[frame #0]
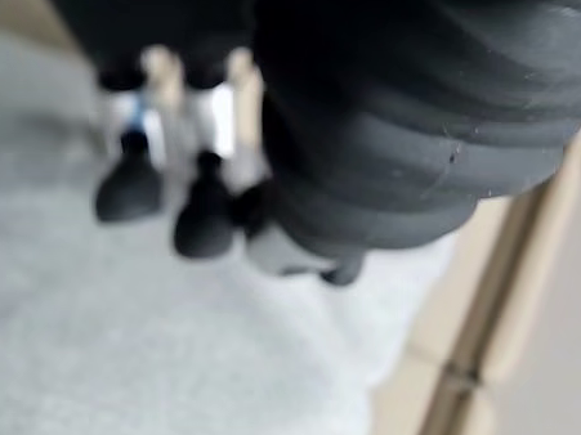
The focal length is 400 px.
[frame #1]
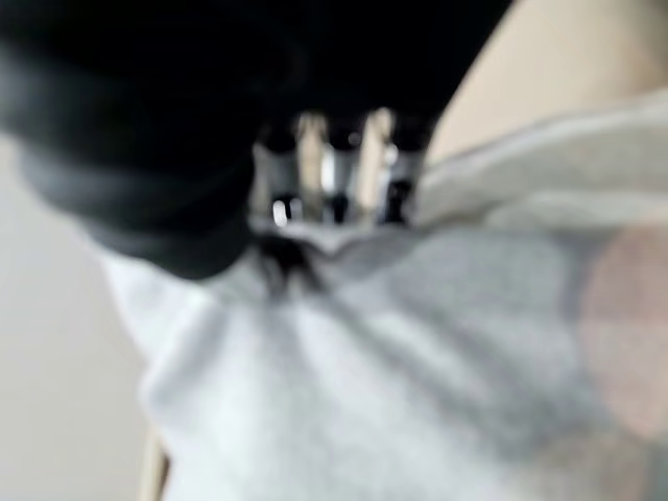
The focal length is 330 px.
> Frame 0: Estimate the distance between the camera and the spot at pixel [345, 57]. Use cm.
6.5
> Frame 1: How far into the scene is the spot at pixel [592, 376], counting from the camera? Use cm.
9.9
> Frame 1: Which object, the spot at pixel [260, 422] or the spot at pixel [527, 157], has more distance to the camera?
spot at pixel [527, 157]
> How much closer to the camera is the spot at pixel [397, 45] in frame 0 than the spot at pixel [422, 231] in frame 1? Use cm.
6.3
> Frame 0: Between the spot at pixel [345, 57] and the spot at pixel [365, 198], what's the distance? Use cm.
2.6
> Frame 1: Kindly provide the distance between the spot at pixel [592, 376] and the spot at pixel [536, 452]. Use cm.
2.9
